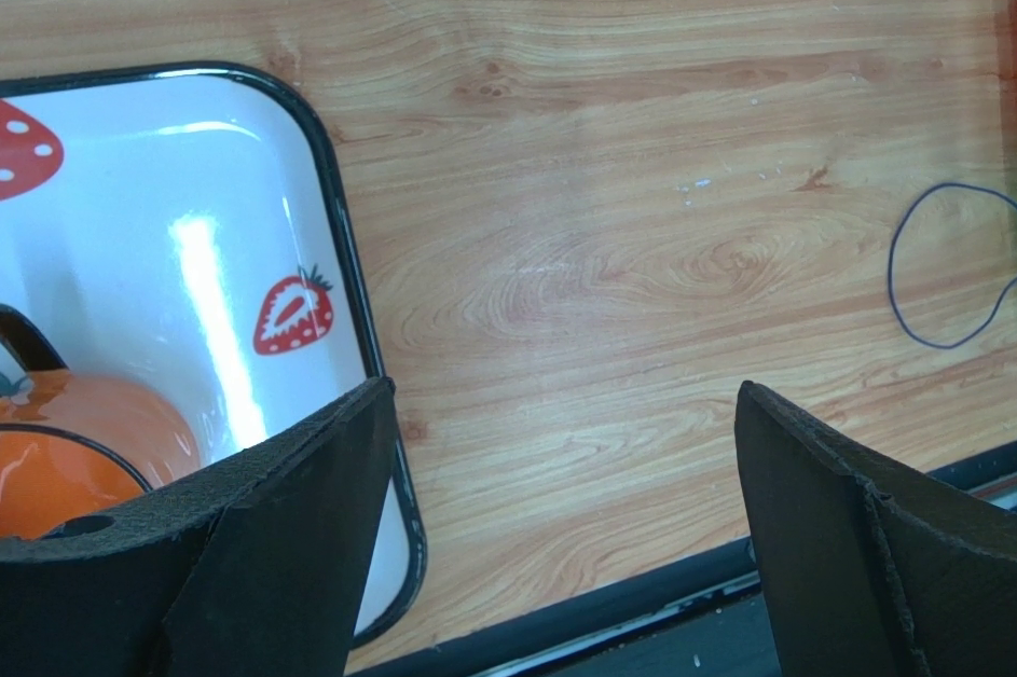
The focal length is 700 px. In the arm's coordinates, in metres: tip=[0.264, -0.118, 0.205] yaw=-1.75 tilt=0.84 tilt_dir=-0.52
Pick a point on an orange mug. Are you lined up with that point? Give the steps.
Orange mug: at (43, 454)
Going straight down, the gripper lands at: (424, 312)
Gap right in the image ≈ -0.154 m
Gap up in the image ≈ -0.051 m
Image right, in the arm's axes = (cos(yaw), sin(yaw)) = (cos(-1.75), sin(-1.75)) = (-0.178, -0.984)
Image up, in the arm's axes = (-sin(yaw), cos(yaw)) = (0.984, -0.178)
Move = gap right * image right + gap up * image up = -0.154 * (-0.178, -0.984) + (-0.051) * (0.984, -0.178) = (-0.023, 0.161) m
Goal = tip + move = (0.264, -0.118) + (-0.023, 0.161) = (0.241, 0.043) m
Length of the move = sqrt((-0.023)^2 + 0.161^2) = 0.163 m
Lined up (within 0.02 m)? 0.163 >= 0.02, so no
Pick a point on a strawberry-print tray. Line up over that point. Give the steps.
Strawberry-print tray: at (114, 201)
Going straight down, the gripper lands at: (424, 312)
Gap right in the image ≈ -0.125 m
Gap up in the image ≈ 0.050 m
Image right, in the arm's axes = (cos(yaw), sin(yaw)) = (cos(-1.75), sin(-1.75)) = (-0.178, -0.984)
Image up, in the arm's axes = (-sin(yaw), cos(yaw)) = (0.984, -0.178)
Move = gap right * image right + gap up * image up = -0.125 * (-0.178, -0.984) + 0.050 * (0.984, -0.178) = (0.071, 0.114) m
Goal = tip + move = (0.264, -0.118) + (0.071, 0.114) = (0.335, -0.004) m
Length of the move = sqrt(0.071^2 + 0.114^2) = 0.134 m
Lined up before moving (within 0.02 m)? 0.134 >= 0.02, so no
